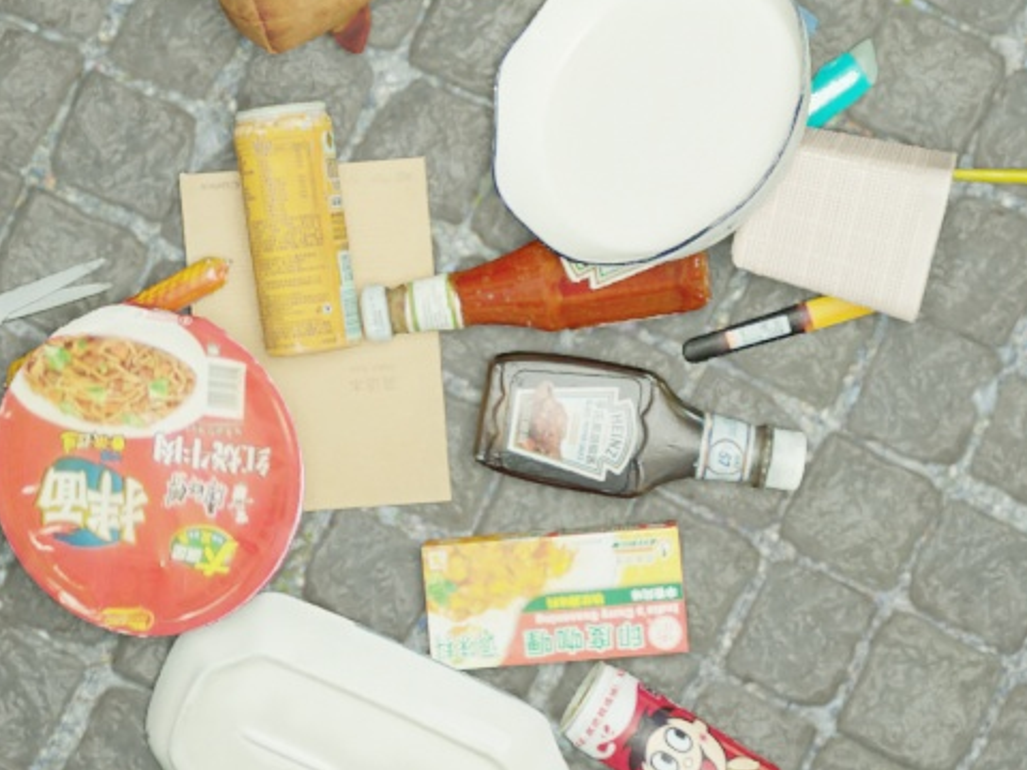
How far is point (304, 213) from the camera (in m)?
1.127
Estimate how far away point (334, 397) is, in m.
1.188
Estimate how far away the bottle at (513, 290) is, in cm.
116.4
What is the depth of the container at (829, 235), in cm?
113.6
